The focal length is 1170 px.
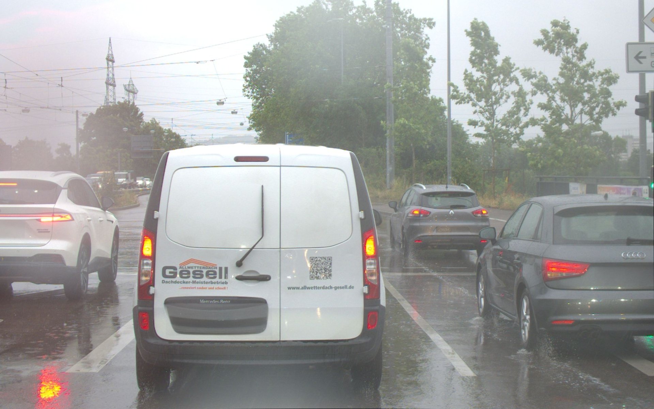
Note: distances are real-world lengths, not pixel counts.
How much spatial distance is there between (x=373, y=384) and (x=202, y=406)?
1145 mm

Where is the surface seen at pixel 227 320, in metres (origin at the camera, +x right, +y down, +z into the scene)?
(-0.64, 0.78, 7.64)

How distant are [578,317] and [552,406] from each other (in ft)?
2.54

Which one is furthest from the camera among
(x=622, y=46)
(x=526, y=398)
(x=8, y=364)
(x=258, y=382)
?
(x=622, y=46)

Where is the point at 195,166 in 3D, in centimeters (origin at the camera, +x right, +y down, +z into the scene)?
(-85, -22, 770)

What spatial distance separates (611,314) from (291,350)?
3.29 metres

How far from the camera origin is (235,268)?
7622 millimetres

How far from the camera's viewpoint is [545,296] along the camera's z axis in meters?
9.90

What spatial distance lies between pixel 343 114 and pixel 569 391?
68483 mm

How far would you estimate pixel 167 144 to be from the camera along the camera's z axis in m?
7.64

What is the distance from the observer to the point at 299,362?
24.9 feet

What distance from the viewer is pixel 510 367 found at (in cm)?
965

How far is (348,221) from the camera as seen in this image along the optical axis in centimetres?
769

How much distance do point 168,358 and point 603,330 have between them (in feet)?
12.7

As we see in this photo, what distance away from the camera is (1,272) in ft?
46.7

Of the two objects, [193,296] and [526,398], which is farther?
[526,398]

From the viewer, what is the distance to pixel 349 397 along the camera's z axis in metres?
7.72

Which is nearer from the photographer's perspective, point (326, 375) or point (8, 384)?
point (326, 375)

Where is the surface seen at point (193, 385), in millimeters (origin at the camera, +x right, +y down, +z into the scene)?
(-849, 1192, 7548)

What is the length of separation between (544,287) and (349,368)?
2934 mm

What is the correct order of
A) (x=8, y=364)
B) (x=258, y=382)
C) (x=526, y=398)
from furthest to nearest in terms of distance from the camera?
(x=8, y=364), (x=526, y=398), (x=258, y=382)

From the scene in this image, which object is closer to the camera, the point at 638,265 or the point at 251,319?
the point at 251,319

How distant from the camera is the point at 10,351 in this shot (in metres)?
14.1
